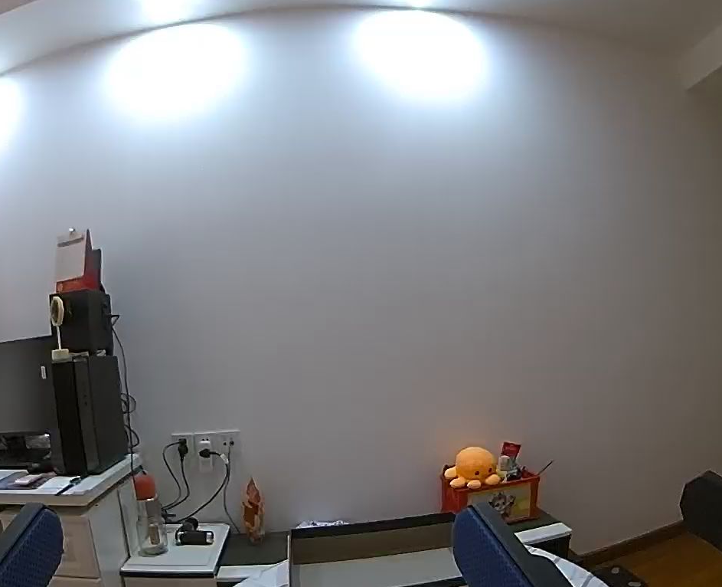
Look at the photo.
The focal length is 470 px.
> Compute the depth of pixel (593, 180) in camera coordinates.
2.0 metres
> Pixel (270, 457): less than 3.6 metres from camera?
yep
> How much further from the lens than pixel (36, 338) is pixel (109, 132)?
0.3 metres
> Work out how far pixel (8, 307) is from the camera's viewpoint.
1.5 metres
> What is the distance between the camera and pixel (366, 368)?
1.7 metres
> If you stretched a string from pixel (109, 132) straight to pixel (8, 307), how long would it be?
0.8 metres
